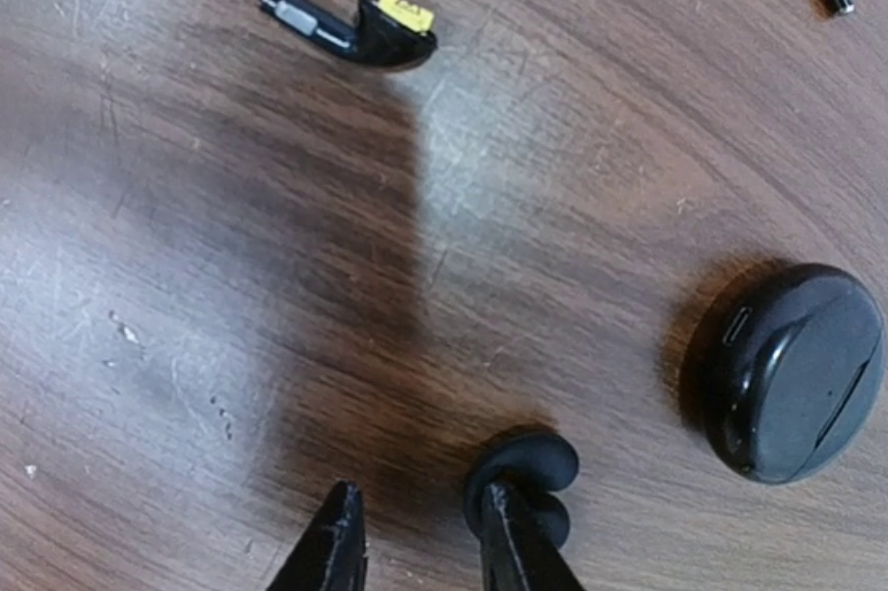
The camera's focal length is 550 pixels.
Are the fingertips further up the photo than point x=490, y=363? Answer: no
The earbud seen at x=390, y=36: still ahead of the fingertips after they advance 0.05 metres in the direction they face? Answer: no
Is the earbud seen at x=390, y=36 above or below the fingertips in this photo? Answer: above
